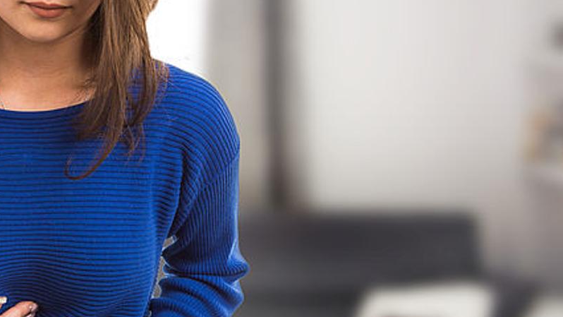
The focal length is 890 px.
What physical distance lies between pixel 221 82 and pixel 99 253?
1.40 meters

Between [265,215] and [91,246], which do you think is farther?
[265,215]

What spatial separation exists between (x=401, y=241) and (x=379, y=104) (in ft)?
1.07

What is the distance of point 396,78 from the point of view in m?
2.18

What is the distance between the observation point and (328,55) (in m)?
2.12

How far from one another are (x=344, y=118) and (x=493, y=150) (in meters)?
0.40

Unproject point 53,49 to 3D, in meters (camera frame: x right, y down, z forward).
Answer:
(-0.16, -0.08, 0.63)

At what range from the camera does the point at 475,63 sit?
2240 mm

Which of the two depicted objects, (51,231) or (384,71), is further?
(384,71)

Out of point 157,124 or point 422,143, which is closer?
point 157,124

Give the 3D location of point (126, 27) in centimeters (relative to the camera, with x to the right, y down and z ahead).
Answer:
(-10, -9, 60)

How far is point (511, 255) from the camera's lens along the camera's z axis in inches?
91.3

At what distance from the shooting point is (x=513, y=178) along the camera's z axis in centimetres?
229

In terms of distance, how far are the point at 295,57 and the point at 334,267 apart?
50 centimetres

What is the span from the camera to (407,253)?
2156mm

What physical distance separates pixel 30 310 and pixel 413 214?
1.63 metres

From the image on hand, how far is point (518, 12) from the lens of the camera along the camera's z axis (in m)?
2.23

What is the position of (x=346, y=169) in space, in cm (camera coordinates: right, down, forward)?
(15, 2, 216)

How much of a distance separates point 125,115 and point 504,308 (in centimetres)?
179

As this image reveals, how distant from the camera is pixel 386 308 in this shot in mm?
2141

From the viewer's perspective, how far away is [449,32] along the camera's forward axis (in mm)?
2200
